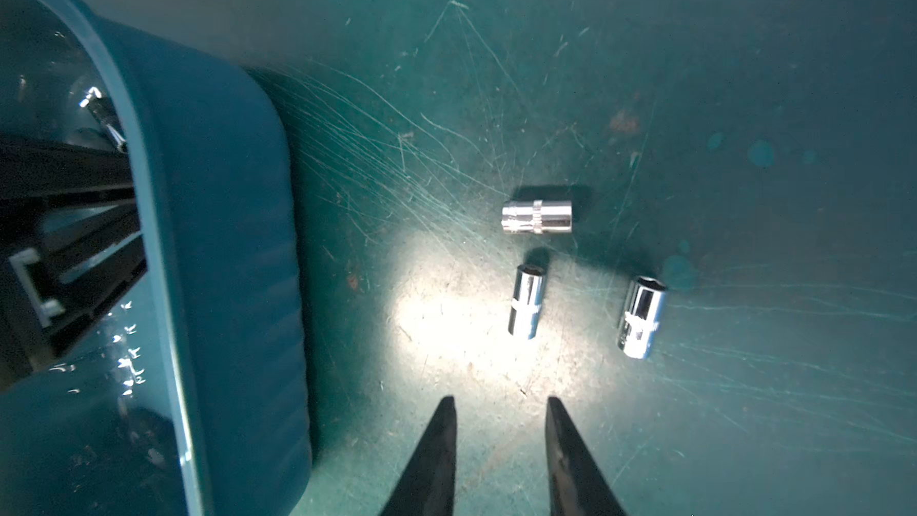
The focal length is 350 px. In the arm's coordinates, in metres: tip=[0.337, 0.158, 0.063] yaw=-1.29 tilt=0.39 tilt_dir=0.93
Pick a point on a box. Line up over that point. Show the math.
Box: pixel (224, 254)
Where the gripper would land: (523, 339)
Offset right in the image ≈ -0.099 m
Offset up in the image ≈ 0.039 m
Image right, in the arm's axes = (cos(yaw), sin(yaw)) = (cos(-1.29), sin(-1.29)) = (0.277, -0.961)
Image up, in the arm's axes = (-sin(yaw), cos(yaw)) = (0.961, 0.277)
Move = offset right × image right + offset up × image up = -0.099 × (0.277, -0.961) + 0.039 × (0.961, 0.277) = (0.010, 0.106) m
Target = tip + move = (0.337, 0.158) + (0.010, 0.106) = (0.347, 0.264) m
Distance to move = √(0.010² + 0.106²) = 0.106 m
Already lined up (within 0.02 m)? 0.106 ≥ 0.02, so no
